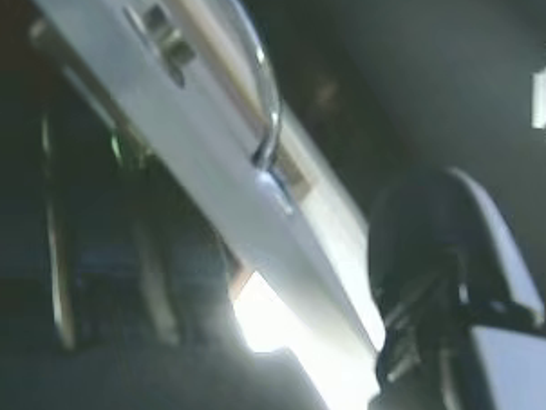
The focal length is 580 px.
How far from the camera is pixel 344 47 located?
842 millimetres

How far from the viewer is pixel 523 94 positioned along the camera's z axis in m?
0.81

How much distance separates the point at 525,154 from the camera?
2.750 feet

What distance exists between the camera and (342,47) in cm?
84.2

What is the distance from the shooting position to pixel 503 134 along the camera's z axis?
83.4 centimetres

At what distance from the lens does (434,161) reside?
2.874 ft
